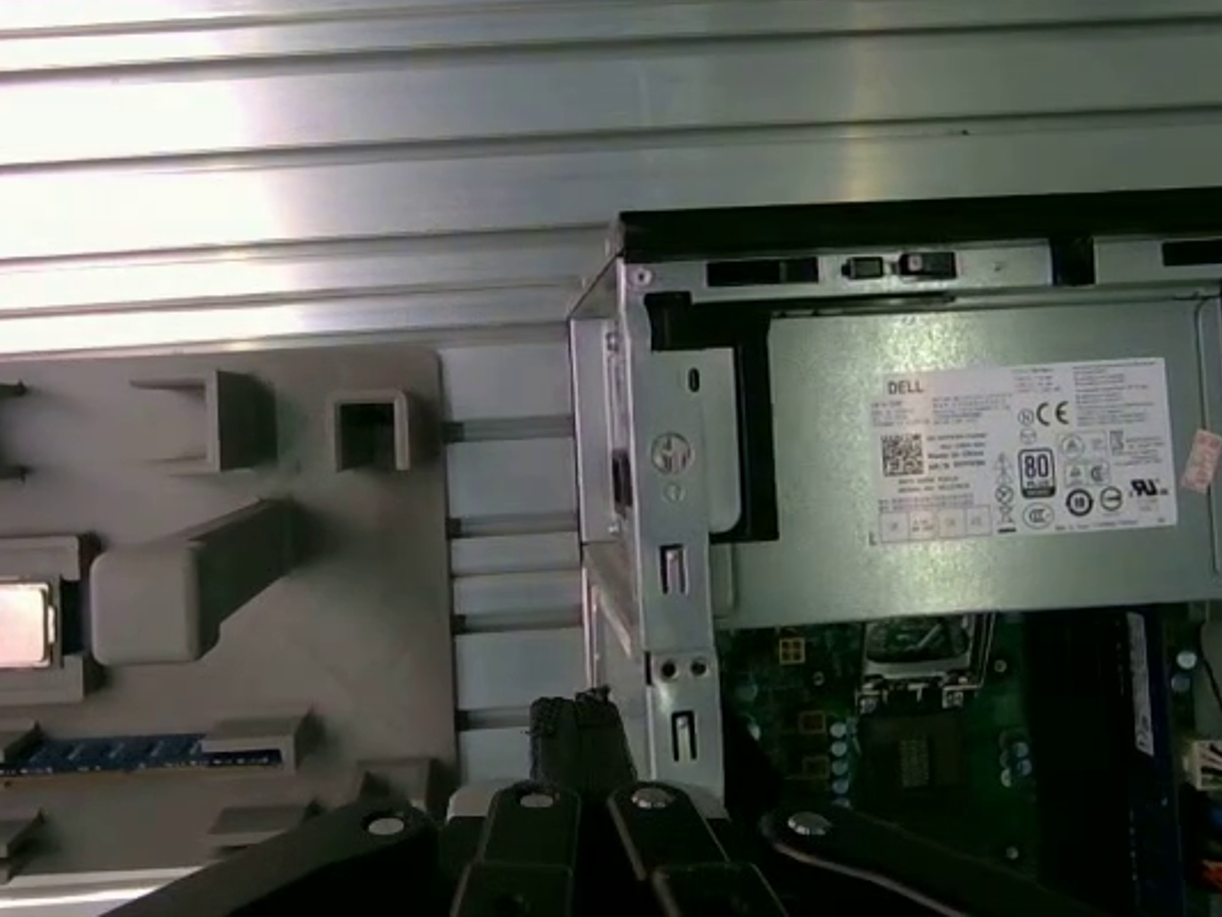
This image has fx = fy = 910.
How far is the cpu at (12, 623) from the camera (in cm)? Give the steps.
Real size ≈ 3.3 cm
Endpoints: (12, 583), (12, 668)
Apparent size = 668 − 583 = 85 px
Distance from the camera = focal length × real size ÷ apparent size = 910 × 3.3 ÷ 85 = 35.3 cm
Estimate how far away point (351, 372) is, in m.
0.376
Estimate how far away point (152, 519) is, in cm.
37.0
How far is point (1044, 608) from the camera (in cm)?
22.5
